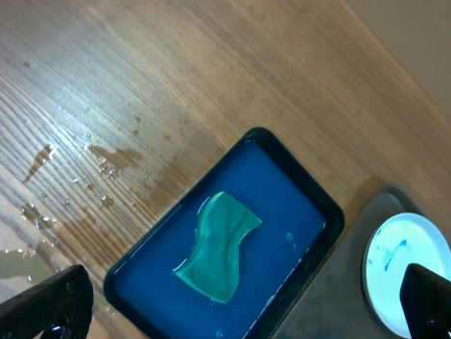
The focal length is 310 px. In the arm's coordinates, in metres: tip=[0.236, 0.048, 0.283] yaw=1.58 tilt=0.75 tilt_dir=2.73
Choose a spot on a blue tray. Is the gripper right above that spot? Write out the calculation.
Blue tray: at (258, 174)
Going straight down, the gripper lands at: (155, 249)
Error right in the image: about 0.131 m
Error up in the image: about 0.101 m
Image right, in the arm's axes = (cos(yaw), sin(yaw)) = (cos(1.58), sin(1.58)) = (-0.009, 1.000)
Image up, in the arm's axes = (-sin(yaw), cos(yaw)) = (-1.000, -0.009)
Move = error right * image right + error up * image up = 0.131 * (-0.009, 1.000) + 0.101 * (-1.000, -0.009) = (-0.102, 0.130) m
Target = tip + move = (0.236, 0.048) + (-0.102, 0.130) = (0.134, 0.178) m
Length of the move = sqrt((-0.102)^2 + 0.130^2) = 0.165 m
Lined up (within 0.02 m)? 0.165 >= 0.02, so no
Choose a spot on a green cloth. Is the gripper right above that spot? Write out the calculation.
Green cloth: at (228, 220)
Going straight down, the gripper lands at: (155, 249)
Error right in the image: about 0.087 m
Error up in the image: about 0.036 m
Image right, in the arm's axes = (cos(yaw), sin(yaw)) = (cos(1.58), sin(1.58)) = (-0.009, 1.000)
Image up, in the arm's axes = (-sin(yaw), cos(yaw)) = (-1.000, -0.009)
Move = error right * image right + error up * image up = 0.087 * (-0.009, 1.000) + 0.036 * (-1.000, -0.009) = (-0.037, 0.087) m
Target = tip + move = (0.236, 0.048) + (-0.037, 0.087) = (0.199, 0.135) m
Length of the move = sqrt((-0.037)^2 + 0.087^2) = 0.095 m
Lined up (within 0.02 m)? 0.095 >= 0.02, so no
